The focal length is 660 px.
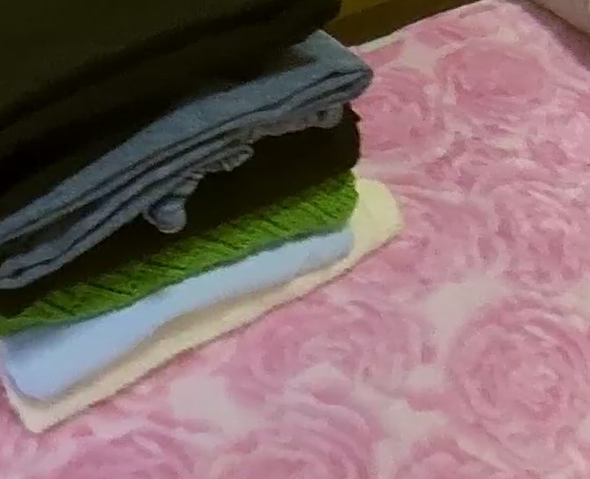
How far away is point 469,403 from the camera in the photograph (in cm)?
45.6

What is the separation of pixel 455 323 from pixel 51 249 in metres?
0.298

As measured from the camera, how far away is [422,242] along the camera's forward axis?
54.3 centimetres

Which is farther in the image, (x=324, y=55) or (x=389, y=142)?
(x=389, y=142)

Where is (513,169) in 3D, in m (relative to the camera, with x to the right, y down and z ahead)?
(0.198, -0.068, 0.579)

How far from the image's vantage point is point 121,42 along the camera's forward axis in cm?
33.2

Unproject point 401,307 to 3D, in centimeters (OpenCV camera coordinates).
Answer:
(8.2, 5.0, 50.8)

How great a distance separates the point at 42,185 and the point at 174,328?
0.567 ft

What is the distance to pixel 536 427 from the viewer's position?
44.0 centimetres

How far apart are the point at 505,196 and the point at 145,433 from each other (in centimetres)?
35.9

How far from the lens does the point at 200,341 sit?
1.623ft

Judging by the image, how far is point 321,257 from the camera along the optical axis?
504mm

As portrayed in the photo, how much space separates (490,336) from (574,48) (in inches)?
14.25

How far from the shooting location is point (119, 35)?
33.7 cm

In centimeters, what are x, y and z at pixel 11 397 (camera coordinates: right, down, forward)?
(-20.7, 11.3, 44.6)

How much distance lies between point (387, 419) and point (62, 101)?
298 mm

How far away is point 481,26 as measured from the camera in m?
0.689

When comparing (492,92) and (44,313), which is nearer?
(44,313)

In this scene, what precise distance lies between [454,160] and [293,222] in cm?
19.7

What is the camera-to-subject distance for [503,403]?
454 millimetres

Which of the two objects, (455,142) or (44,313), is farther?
(455,142)
